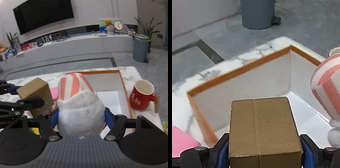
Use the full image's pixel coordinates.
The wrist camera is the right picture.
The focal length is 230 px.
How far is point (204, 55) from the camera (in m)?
1.39
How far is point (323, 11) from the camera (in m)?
1.81
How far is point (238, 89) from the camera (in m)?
0.40
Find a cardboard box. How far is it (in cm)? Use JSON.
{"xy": [264, 146], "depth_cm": 11.6}
